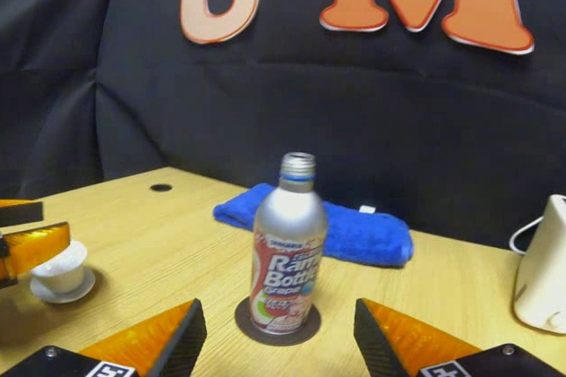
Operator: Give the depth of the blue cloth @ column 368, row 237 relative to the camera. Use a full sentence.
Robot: The camera's distance to the blue cloth @ column 368, row 237 comes out to 39.5 cm.
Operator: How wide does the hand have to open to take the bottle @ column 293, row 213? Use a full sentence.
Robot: Edge to edge, the bottle @ column 293, row 213 spans 5.0 cm.
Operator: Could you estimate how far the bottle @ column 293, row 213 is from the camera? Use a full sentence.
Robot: From where the picture was taken, the bottle @ column 293, row 213 is about 19.1 cm away.
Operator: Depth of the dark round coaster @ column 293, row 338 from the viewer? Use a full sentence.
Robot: From the viewpoint of this photo, the dark round coaster @ column 293, row 338 is 23.4 cm away.
